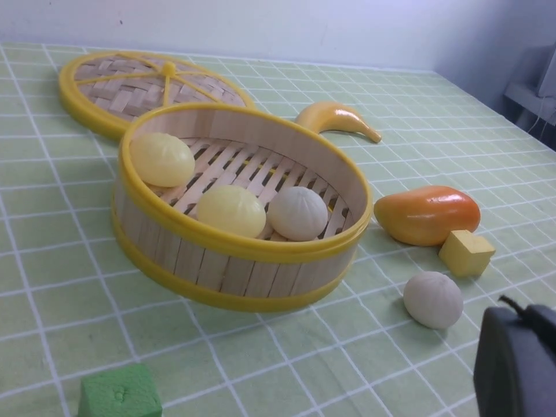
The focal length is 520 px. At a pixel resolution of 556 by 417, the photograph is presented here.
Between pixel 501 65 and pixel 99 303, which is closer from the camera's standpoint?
pixel 99 303

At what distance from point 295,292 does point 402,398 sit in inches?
4.39

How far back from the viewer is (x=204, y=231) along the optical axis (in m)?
0.369

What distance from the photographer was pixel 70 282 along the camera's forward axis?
15.13 inches

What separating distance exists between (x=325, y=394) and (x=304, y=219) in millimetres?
141

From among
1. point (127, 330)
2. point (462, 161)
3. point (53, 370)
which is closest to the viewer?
point (53, 370)

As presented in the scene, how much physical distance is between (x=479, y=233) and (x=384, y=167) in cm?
15.5

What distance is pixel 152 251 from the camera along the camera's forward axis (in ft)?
1.307

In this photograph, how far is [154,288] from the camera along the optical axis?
15.79 inches

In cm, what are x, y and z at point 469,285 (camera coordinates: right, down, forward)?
(19.7, 7.9, 52.4)

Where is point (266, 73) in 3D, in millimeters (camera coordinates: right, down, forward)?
(-18, -220, 861)

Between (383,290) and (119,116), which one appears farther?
(119,116)

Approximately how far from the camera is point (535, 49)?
1358 millimetres

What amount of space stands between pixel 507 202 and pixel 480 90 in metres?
0.729

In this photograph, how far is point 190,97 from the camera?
0.621 meters

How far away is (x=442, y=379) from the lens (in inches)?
15.84

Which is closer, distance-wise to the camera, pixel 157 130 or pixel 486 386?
pixel 486 386

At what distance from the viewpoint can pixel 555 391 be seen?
8.3cm

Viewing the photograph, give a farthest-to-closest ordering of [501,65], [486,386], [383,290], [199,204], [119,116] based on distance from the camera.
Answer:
1. [501,65]
2. [119,116]
3. [383,290]
4. [199,204]
5. [486,386]

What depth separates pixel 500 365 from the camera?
96mm

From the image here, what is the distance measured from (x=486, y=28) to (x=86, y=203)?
105.9cm

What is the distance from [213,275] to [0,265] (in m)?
0.146

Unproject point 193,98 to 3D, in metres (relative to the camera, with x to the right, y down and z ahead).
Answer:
(-0.098, -0.129, 0.623)
